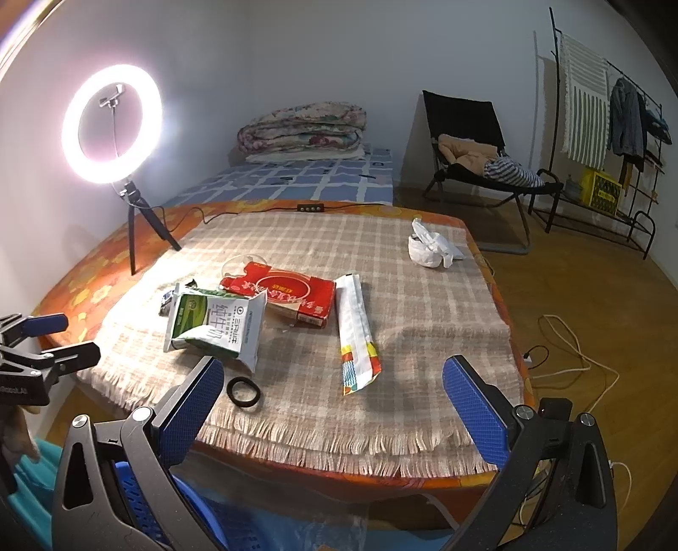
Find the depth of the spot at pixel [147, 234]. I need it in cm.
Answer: 64.3
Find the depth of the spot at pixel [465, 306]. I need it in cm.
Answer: 36.5
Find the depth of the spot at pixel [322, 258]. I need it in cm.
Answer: 46.5
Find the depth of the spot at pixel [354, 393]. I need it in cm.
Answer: 26.3
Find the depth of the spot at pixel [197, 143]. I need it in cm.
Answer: 111.0
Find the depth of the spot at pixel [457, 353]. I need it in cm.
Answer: 29.6
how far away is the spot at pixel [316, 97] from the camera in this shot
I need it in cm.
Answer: 149.8
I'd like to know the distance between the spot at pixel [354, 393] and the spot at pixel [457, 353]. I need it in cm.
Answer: 14.2
